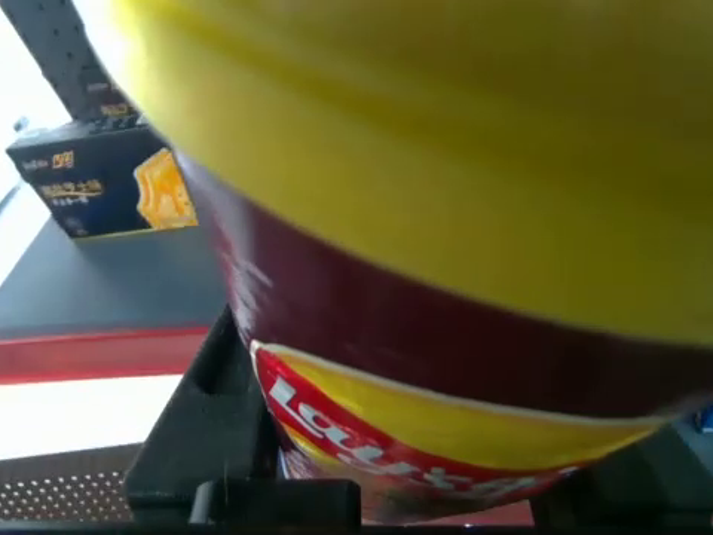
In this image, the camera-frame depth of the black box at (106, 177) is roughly 41 centimeters.
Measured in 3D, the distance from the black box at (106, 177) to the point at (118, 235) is 6 centimeters.
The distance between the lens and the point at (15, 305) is 41 centimeters.
